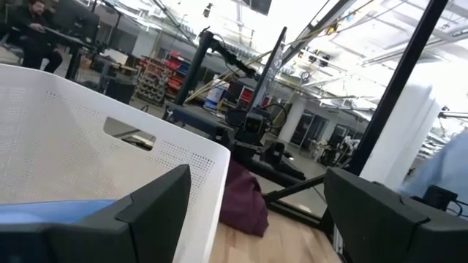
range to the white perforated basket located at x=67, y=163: 32.8 cm.
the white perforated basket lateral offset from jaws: Left: 24.7 cm.
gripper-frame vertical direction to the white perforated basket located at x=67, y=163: Down.
